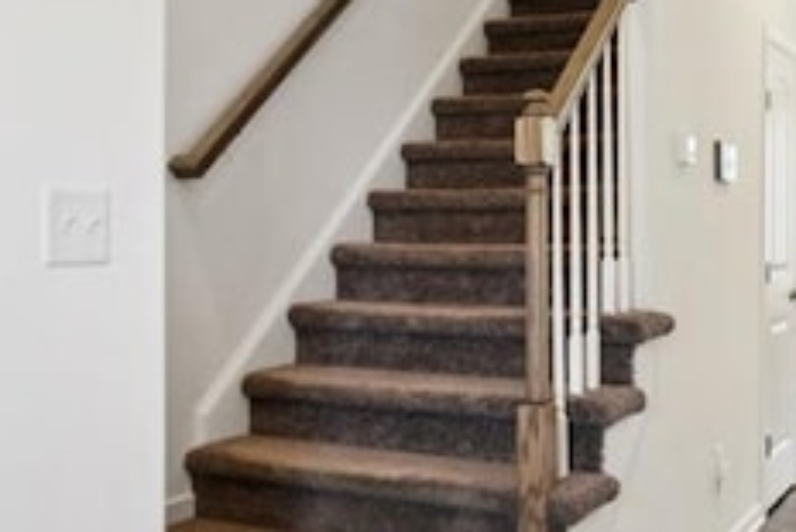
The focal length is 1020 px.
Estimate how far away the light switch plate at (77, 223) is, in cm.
165.1
